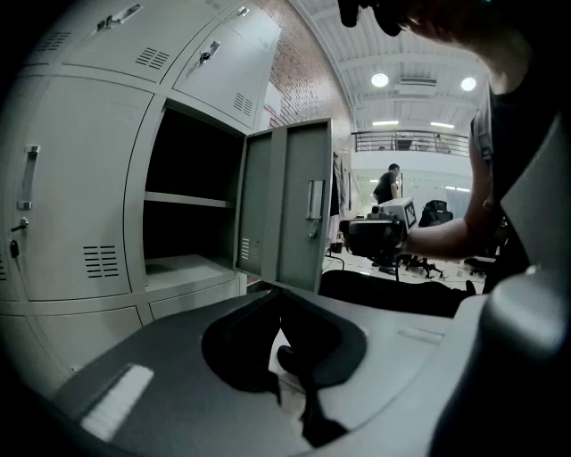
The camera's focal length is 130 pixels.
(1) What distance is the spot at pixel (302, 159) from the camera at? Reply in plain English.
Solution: Seen from the camera, the spot at pixel (302, 159) lies at a depth of 32.1cm.
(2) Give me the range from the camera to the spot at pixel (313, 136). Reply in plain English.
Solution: Relative to the camera, the spot at pixel (313, 136) sits at a depth of 30.4cm.
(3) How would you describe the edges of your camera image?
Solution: The edges are dark and curved, as with a wide fisheye lens.
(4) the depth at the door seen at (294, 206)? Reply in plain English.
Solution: The camera sees the door seen at (294, 206) at a depth of 33.5cm.
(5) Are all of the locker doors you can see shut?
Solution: No, one of the locker doors is standing open.
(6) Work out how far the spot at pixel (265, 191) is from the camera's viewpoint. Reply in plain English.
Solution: Measured from the camera, the spot at pixel (265, 191) is 36.5cm away.
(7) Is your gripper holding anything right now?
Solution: No, there is nothing visible held between the gripper's black fingers.
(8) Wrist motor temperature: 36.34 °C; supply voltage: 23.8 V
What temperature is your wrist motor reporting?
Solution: 36.34 °C
